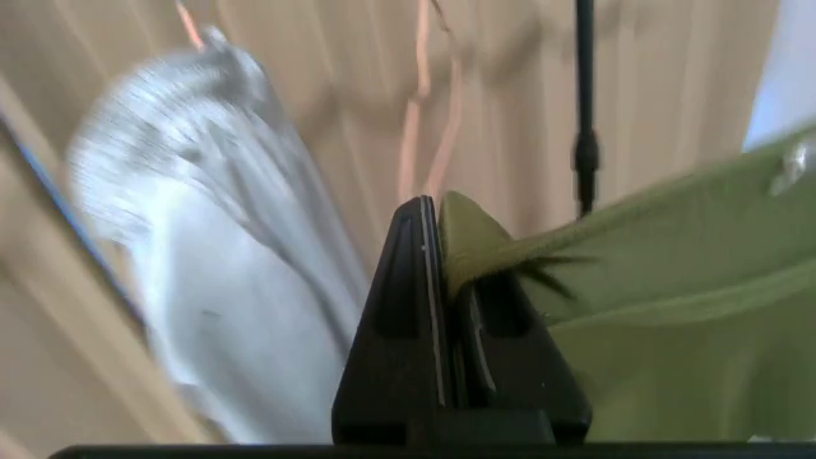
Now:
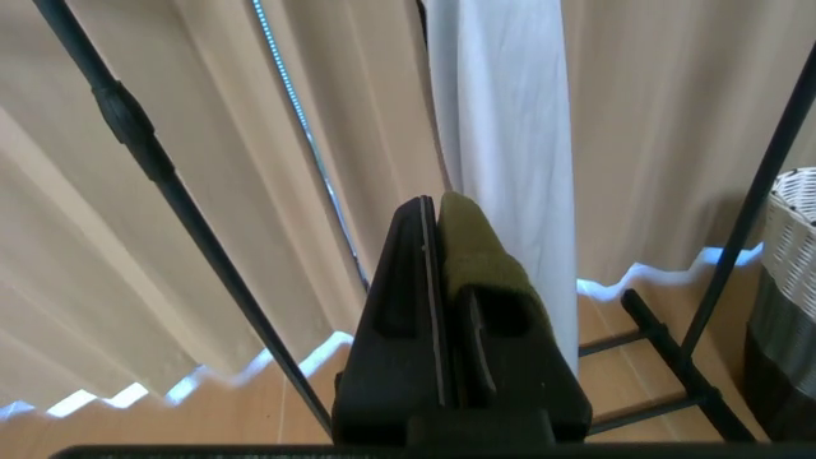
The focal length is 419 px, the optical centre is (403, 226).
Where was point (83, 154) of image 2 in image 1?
out of view
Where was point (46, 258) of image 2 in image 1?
out of view
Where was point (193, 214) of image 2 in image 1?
out of view
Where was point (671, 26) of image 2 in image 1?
[480, 192]
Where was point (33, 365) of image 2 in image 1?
out of view
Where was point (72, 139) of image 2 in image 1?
out of view
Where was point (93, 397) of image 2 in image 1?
out of view
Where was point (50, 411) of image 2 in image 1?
out of view
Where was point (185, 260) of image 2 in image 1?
out of view
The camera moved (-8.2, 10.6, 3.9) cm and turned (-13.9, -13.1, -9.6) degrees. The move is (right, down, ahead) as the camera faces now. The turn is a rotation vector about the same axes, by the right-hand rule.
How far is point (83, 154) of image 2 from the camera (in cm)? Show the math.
Match in image 1: out of view, so can't triangulate
Depth: about 63.5 cm
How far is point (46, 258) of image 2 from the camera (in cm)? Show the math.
Match in image 1: out of view, so can't triangulate
Depth: about 75.9 cm
